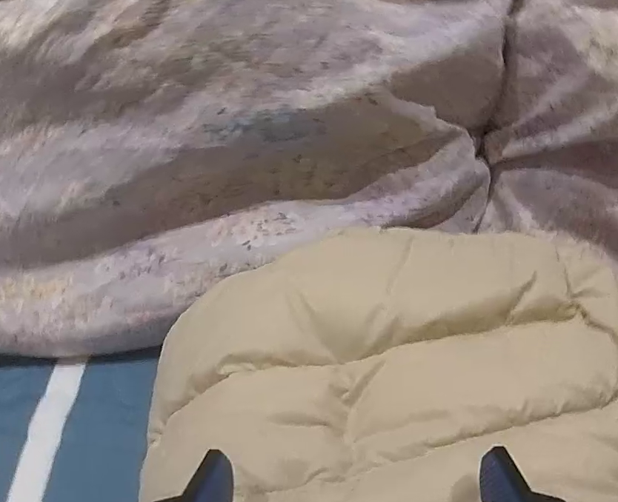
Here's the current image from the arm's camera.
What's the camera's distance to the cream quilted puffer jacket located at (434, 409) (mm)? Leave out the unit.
146
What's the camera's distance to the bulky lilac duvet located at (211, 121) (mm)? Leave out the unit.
245
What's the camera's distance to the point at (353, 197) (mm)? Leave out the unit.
279
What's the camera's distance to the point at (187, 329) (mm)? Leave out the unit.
203
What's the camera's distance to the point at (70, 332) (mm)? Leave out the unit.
277
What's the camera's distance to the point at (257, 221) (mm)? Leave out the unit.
275
